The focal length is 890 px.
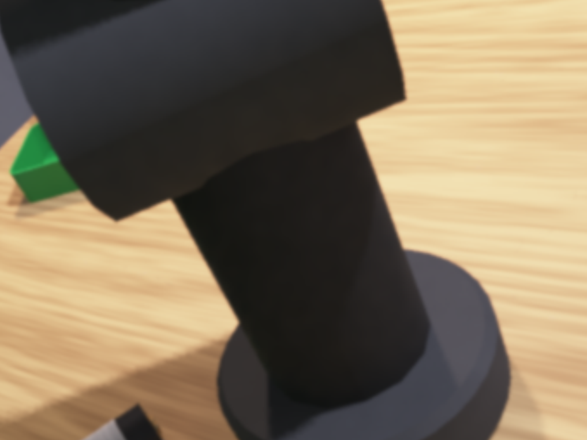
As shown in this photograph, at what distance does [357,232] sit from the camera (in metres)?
0.305

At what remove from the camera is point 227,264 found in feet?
1.005

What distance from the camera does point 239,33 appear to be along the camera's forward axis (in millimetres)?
241

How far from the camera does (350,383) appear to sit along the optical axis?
13.21 inches

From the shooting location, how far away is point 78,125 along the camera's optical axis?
246mm

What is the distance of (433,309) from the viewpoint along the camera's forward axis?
36.7cm

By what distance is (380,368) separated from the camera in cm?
33.6

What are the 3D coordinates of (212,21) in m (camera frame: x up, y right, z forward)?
(0.052, -0.022, 0.240)

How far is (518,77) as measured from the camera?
533mm

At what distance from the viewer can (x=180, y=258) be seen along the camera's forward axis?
51.4 centimetres
